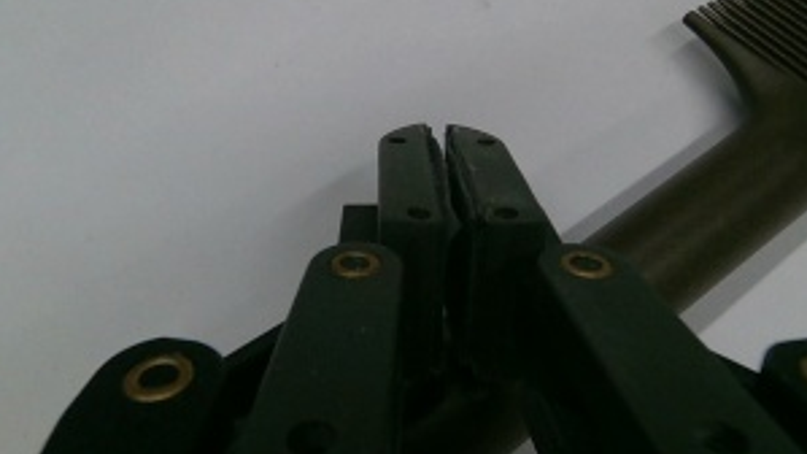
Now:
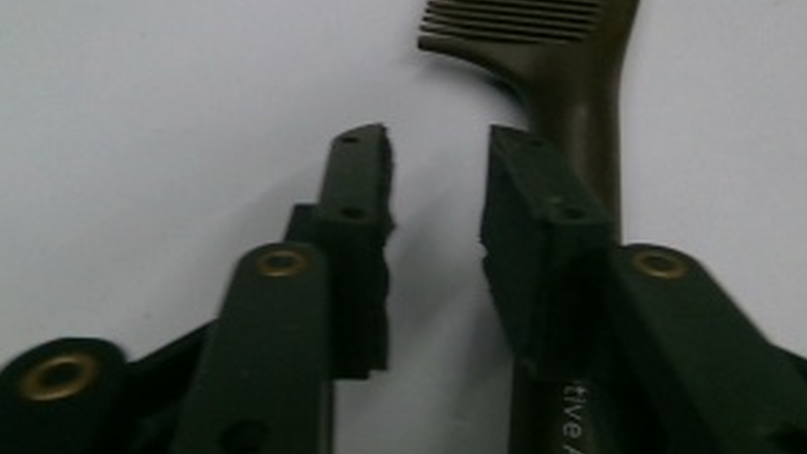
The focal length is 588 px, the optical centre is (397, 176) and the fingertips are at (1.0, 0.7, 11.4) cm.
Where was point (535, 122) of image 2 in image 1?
[727, 148]
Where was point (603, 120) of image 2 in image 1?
[801, 182]
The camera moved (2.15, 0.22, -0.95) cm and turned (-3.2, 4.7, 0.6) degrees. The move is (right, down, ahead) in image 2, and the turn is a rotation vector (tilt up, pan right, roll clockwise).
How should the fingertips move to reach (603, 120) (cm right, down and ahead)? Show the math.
In image 1: (801, 182)
Lens distortion: small
Corrected for the turn = (801, 182) rotated by (3.2, -4.7, -0.6) degrees = (734, 146)
Parallax in x = 734 − 603 = 131 px
Pixels from centre = 734 − 397 = 337 px
Depth = (focal length × move right − pixels from centre × move ahead) ÷ parallax = (588 × 2.15 − 337 × (-0.95)) ÷ 131 = (1264.2 − (-320.15)) ÷ 131 = 1584.35 ÷ 131 = 12.1 cm
Right of the camera = (x − centre x) × depth ÷ focal length = (603 − 397) × 12.1 ÷ 588 = 4.2 cm
Down from the camera = (y − centre y) × depth ÷ focal length = (120 − 176) × 12.1 ÷ 588 = -1.2 cm
From the fingertips = (right, down, depth) − fingertips = (4.2, -1.2, 12.1) − (1.0, 0.7, 11.4) = (3.2, -1.9, 0.7) cm
Between the fingers? maybe
